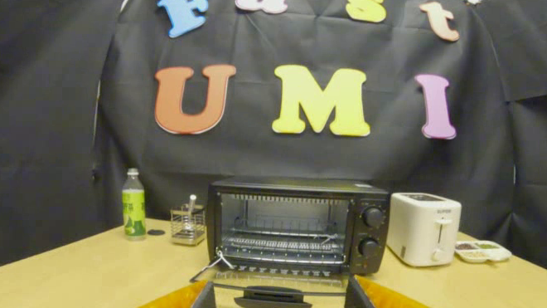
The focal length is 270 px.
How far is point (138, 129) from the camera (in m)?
0.88
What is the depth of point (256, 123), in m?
0.90
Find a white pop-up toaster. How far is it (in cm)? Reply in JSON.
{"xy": [423, 213], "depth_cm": 49.8}
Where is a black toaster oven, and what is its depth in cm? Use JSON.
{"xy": [302, 226], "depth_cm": 67.9}
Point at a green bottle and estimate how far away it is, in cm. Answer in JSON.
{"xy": [132, 187], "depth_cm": 61.1}
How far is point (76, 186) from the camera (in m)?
0.77
